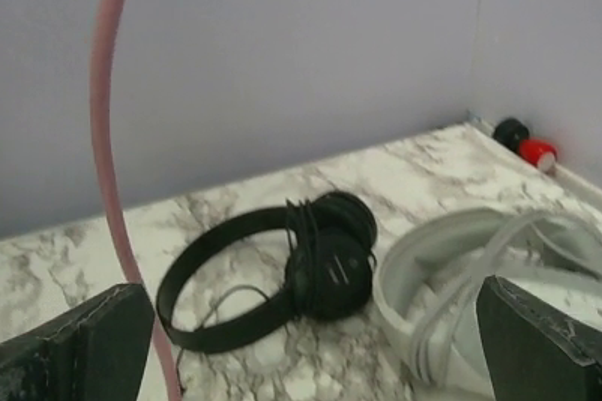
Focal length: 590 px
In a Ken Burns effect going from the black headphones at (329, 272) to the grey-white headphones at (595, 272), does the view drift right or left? Right
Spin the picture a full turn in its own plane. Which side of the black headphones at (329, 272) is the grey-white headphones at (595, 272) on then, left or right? Right
